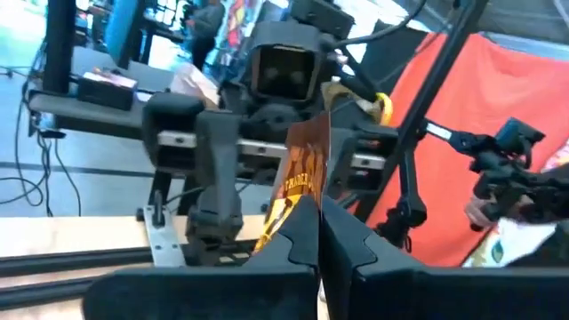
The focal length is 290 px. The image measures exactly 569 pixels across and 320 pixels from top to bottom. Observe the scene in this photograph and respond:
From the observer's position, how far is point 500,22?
12.340 feet

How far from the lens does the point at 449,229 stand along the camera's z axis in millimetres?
1812

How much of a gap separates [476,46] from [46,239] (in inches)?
86.22

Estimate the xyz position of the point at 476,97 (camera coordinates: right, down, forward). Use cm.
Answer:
(115.7, -40.1, 174.5)

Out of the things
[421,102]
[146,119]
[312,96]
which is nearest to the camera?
[146,119]

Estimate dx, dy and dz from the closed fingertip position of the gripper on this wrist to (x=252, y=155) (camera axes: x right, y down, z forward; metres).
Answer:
(-0.036, -0.025, 0.112)

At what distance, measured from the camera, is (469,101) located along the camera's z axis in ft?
5.799

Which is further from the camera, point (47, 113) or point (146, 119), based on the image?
point (47, 113)

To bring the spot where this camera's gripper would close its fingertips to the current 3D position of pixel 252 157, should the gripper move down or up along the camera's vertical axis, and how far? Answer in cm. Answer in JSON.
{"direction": "up", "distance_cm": 2.3}

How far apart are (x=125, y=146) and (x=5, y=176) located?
0.815 meters

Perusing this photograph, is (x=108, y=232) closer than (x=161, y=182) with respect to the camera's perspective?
Yes

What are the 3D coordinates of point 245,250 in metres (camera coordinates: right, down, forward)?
(-0.085, 0.181, 0.597)

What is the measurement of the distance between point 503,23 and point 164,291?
5.042 meters

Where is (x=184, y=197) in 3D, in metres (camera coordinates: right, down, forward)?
(-0.215, 0.073, 0.603)

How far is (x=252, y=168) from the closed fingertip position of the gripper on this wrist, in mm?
127

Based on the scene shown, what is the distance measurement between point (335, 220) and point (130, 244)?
1.767ft

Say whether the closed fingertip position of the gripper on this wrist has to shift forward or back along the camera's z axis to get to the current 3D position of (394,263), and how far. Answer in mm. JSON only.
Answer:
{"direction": "back", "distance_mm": 51}

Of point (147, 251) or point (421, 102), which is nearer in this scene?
point (147, 251)

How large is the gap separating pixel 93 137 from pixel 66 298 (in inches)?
86.59

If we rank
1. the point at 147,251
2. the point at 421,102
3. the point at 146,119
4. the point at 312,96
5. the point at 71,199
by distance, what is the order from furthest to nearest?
the point at 71,199 → the point at 421,102 → the point at 147,251 → the point at 312,96 → the point at 146,119

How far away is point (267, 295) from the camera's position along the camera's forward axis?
0.035m

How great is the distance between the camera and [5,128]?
1.879 meters

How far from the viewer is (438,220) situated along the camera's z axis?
1865mm

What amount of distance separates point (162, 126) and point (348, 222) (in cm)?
16.7

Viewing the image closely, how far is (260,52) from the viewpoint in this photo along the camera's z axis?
19.1 cm

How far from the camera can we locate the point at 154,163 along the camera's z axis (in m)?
0.213

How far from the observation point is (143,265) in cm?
48.7
